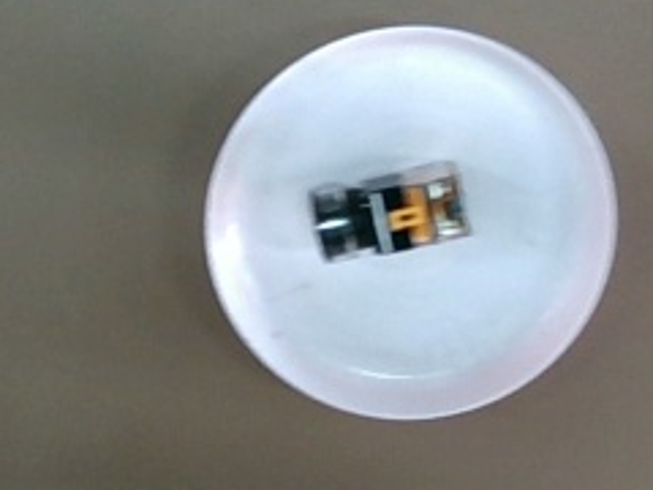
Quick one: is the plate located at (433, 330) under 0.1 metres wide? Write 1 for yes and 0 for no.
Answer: 0
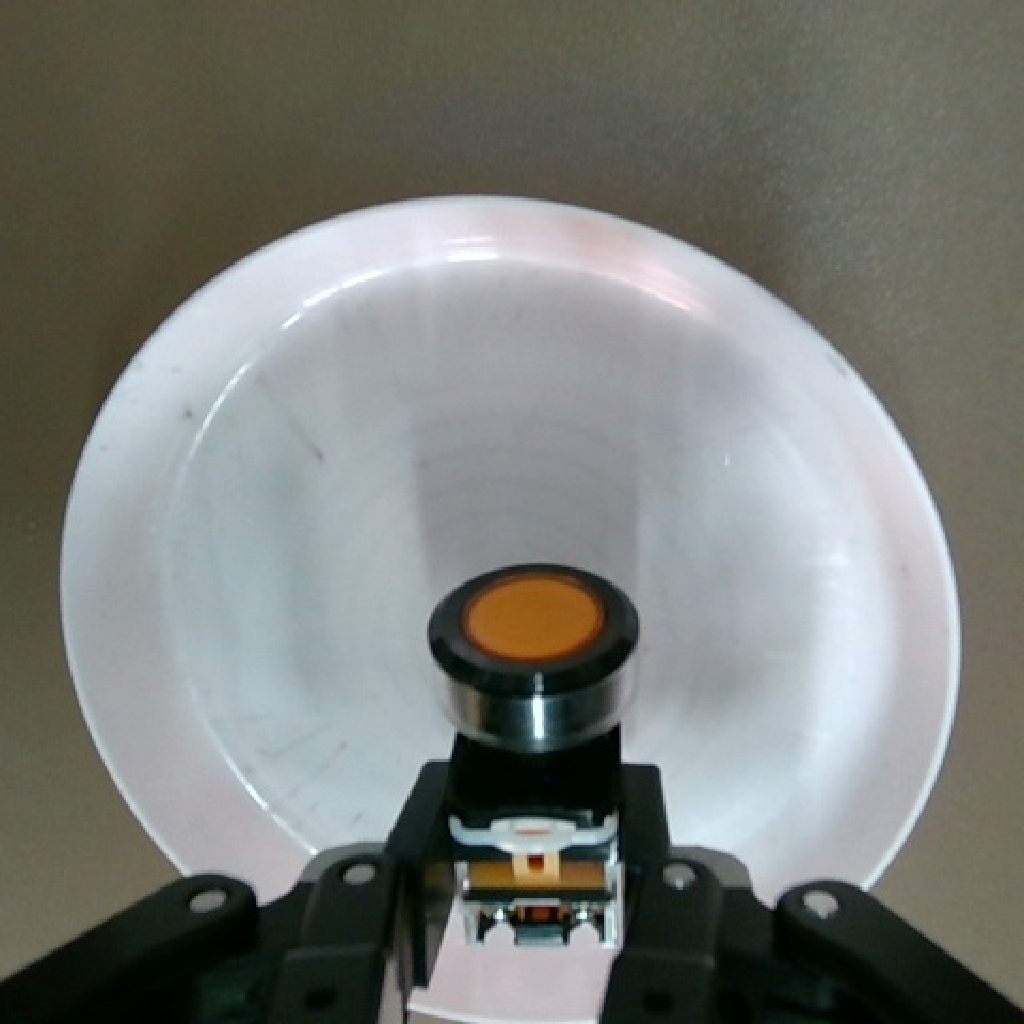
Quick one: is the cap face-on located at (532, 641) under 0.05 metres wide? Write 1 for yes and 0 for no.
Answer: 1
